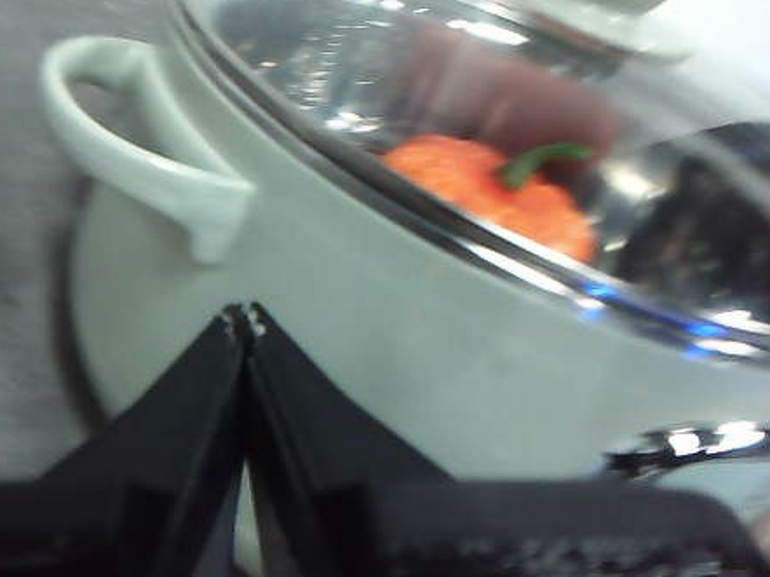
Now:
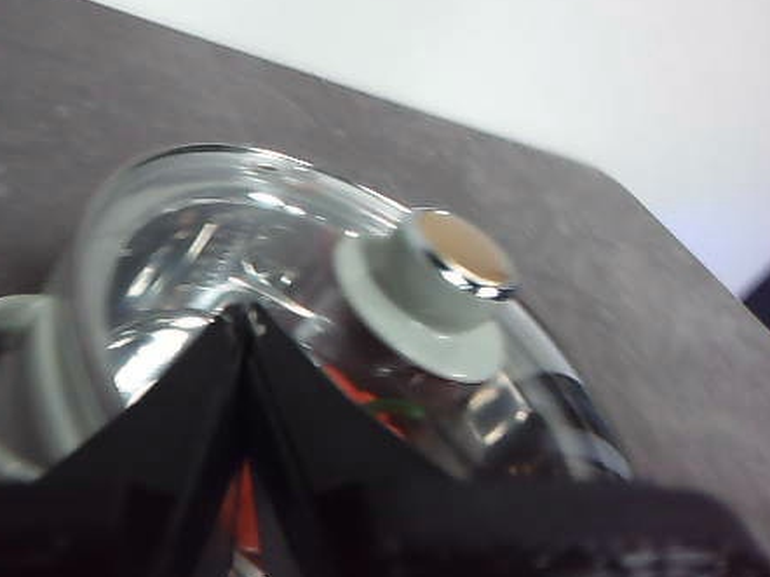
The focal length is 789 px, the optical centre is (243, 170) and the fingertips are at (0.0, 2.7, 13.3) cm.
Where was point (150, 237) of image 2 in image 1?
[241, 29]
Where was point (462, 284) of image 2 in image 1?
out of view
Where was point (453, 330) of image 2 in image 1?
[630, 6]
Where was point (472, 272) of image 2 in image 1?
out of view
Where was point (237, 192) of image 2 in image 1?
out of view
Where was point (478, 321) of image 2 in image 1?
out of view
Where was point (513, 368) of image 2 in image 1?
[687, 110]
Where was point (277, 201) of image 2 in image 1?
out of view
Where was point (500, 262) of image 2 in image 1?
out of view
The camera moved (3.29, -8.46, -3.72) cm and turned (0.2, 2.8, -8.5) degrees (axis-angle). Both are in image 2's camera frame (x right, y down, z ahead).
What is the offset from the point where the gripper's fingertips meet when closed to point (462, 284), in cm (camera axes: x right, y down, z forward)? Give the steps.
Match in image 1: out of view, so can't triangulate
Depth ≈ 25.5 cm
Right of the camera = (x - centre x) · depth / focal length = (462 - 243) · 25.5 / 789 = 7.1 cm
Down from the camera = (y - centre y) · depth / focal length = (284 - 170) · 25.5 / 789 = 3.7 cm
From the fingertips = (right, down, depth) - fingertips = (7.1, 3.7, 25.5) - (0.0, 2.7, 13.3) = (7.1, 1.0, 12.2) cm
Is that point where the fingertips would close? no
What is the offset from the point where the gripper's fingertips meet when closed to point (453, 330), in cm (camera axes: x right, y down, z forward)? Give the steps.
Match in image 1: (630, 6)
Lens distortion: small
Without the rotation = (630, 6) rotated by (-0.2, -2.8, 8.5) degrees = (602, 67)
Shift in y = 67 - 330 = -263 px
Pixels from centre = 67 - 170 = -103 px
Depth = (focal length · move down - pixels from centre · move ahead) / shift = (789 · (-8.46) - (-103) · (-3.72)) / (-263) = (-6674.94 - 383.16) / (-263) = -7058.1 / (-263) = 26.8 cm
Right of the camera = (x - centre x) · depth / focal length = (453 - 243) · 26.8 / 789 = 7.1 cm
Down from the camera = (y - centre y) · depth / focal length = (330 - 170) · 26.8 / 789 = 5.4 cm
From the fingertips = (right, down, depth) - fingertips = (7.1, 5.4, 26.8) - (0.0, 2.7, 13.3) = (7.1, 2.7, 13.5) cm
Is that point where the fingertips would close? no
